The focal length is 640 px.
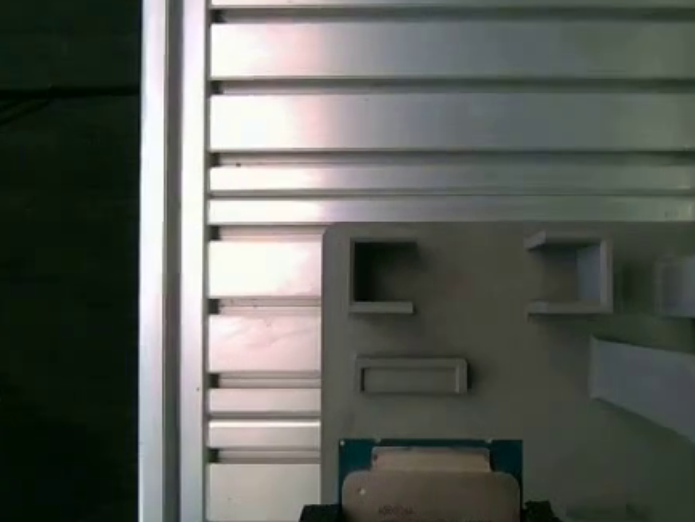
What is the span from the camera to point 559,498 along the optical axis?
12.68 inches

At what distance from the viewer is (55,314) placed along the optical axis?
1.236 metres

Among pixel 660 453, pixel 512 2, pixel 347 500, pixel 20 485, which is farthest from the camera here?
pixel 20 485

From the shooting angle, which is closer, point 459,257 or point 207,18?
point 459,257

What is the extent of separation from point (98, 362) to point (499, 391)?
105.5 centimetres

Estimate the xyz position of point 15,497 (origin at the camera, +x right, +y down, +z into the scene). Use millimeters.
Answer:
(-620, 442, 1214)

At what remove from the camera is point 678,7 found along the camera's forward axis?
341 millimetres

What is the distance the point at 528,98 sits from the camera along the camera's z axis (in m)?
0.344

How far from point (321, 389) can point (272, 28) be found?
19.9 cm

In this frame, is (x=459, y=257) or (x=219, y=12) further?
(x=219, y=12)

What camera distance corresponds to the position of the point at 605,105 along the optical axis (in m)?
0.340

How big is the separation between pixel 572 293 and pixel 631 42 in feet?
0.467

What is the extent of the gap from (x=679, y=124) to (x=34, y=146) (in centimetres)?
121.3

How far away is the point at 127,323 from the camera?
4.020ft

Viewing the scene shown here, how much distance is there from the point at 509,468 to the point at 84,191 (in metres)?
1.232

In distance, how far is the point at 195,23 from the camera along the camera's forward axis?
360 mm

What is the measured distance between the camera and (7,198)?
4.125 feet

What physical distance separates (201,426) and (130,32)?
1103 mm

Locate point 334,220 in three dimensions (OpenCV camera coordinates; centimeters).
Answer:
(-0.6, -2.2, 34.8)

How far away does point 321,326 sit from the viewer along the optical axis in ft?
1.107

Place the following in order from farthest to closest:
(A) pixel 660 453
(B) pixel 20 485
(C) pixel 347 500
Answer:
(B) pixel 20 485 → (A) pixel 660 453 → (C) pixel 347 500

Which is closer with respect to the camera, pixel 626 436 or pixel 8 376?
pixel 626 436

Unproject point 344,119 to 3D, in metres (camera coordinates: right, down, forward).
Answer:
(-0.001, -0.077, 0.351)
